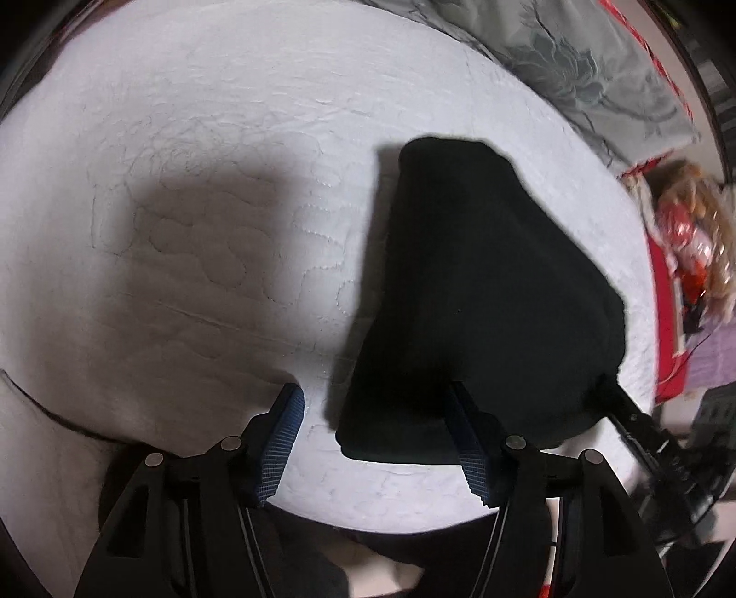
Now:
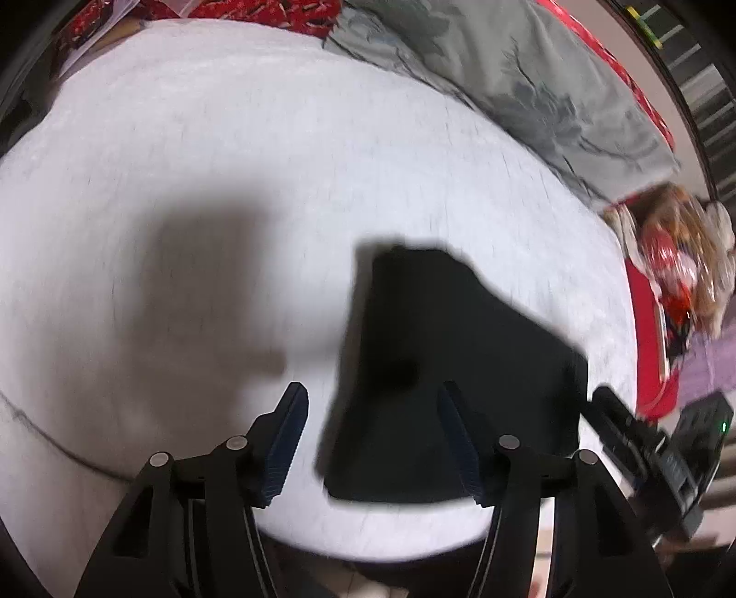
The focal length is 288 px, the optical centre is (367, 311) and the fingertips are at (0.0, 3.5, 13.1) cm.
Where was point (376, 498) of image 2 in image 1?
[399, 459]
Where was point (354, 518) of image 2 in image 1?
[371, 482]
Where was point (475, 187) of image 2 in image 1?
[501, 120]
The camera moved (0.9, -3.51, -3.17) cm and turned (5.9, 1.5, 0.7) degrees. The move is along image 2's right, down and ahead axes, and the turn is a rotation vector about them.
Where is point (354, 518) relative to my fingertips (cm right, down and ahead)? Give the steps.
In image 1: (371, 482)
Lens distortion: too large to triangulate
Estimated depth: about 14.2 cm
Right of the camera: about -0.8 cm
Down from the camera: about 12.6 cm
Offset = (right, down, depth) - fingertips = (-0.8, 12.6, 14.2) - (0.0, 3.5, 13.1) = (-0.8, 9.1, 1.1) cm
Between the fingers? no
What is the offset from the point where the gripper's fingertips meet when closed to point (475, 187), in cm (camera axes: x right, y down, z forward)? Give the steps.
In image 1: (501, 120)
Lens distortion: too large to triangulate
Estimated depth: about 25.7 cm
Right of the camera: about 11.0 cm
Down from the camera: about -12.6 cm
Offset = (right, down, depth) - fingertips = (11.0, -12.6, 25.7) - (0.0, 3.5, 13.1) = (11.0, -16.1, 12.6) cm
Between the fingers? no
